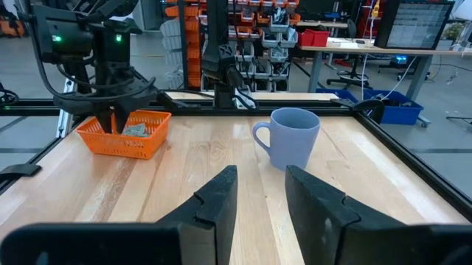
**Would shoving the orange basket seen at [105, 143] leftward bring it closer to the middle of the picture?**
no

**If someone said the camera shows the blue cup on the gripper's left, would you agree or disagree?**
disagree

